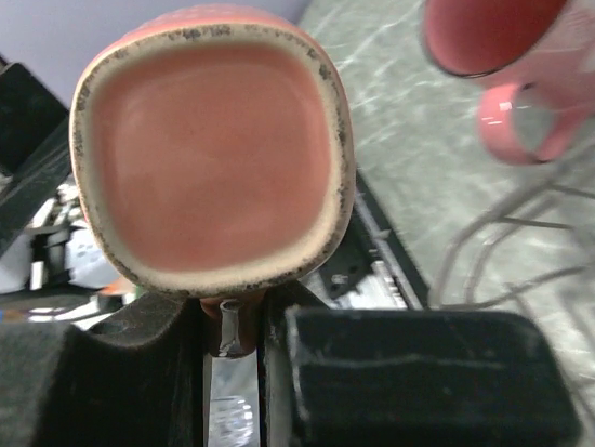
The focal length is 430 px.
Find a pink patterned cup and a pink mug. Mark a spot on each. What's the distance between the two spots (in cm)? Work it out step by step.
Pink patterned cup: pixel (213, 153), depth ≈ 8.2 cm
Pink mug: pixel (510, 24), depth ≈ 23.9 cm
Gap in the image plane ≈ 17.6 cm
Depth gap = 23.9 - 8.2 = 15.7 cm
Total distance = sqrt(gap in the image plane^2 + depth gap^2) = sqrt(17.6^2 + 15.7^2) = 23.6 cm
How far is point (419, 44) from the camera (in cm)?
40.6
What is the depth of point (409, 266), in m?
0.390
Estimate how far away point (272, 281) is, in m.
0.085
